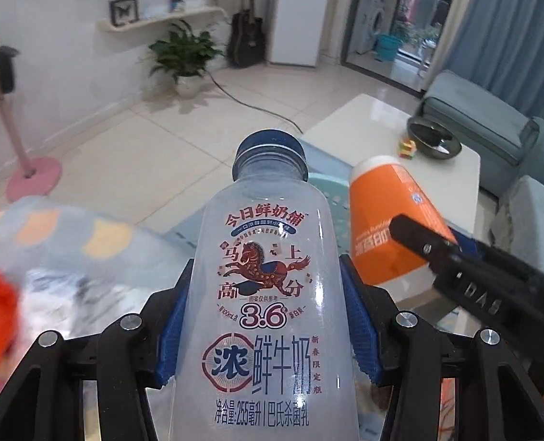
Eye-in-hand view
Tell me how far into the scene the point at 54,213 sits, measured from the camera. -> From where the picture was taken, the point at 54,213 is about 25 cm away.
Order the point at 462,166 and the point at 209,65 by distance to the camera: which is closest? -> Weighing the point at 462,166 against the point at 209,65 for camera distance, the nearer is the point at 462,166.
Need depth of the point at 177,153 from the camera. -> The camera is separated from the point at 177,153 by 147 cm.
Distance of the point at 151,78 from the lens? -> The distance from the camera to the point at 151,78 is 173 cm.
What's the z-distance of the point at 175,109 from the camera? -> The distance between the lens and the point at 175,109 is 175 cm.
How far is the point at 141,65 from where the picture was taken? -> The camera's distance to the point at 141,65 comes out to 161 cm.
Distance between the point at 151,78 and the point at 54,213 please -> In the real scene, the point at 151,78 and the point at 54,213 are separated by 186 cm, point to point.
